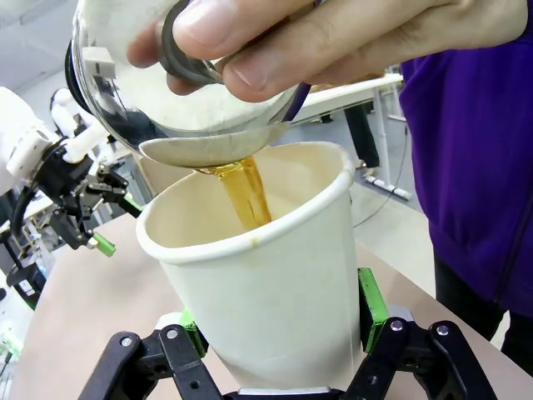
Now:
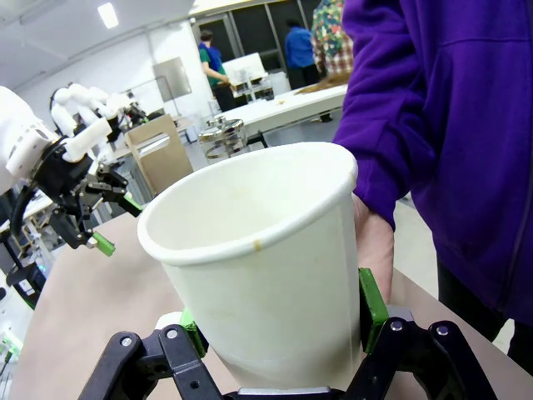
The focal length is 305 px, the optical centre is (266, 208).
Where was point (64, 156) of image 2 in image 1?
[64, 156]
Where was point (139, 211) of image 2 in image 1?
[139, 211]
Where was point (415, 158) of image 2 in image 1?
moved
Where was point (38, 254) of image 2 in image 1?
[38, 255]
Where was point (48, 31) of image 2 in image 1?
[48, 31]
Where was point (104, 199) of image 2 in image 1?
[104, 200]
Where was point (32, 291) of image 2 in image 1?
[33, 291]
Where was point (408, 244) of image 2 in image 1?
[408, 245]
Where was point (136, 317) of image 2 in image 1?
[136, 318]
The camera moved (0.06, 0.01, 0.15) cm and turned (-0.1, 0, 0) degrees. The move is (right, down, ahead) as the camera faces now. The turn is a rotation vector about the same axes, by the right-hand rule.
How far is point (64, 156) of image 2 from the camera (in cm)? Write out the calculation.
Match in image 1: (64, 156)
Lens distortion: too large to triangulate
Depth by eye: about 33.8 cm
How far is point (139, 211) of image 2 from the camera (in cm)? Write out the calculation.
Match in image 1: (139, 211)
Lens distortion: too large to triangulate
Depth by eye: about 47.0 cm
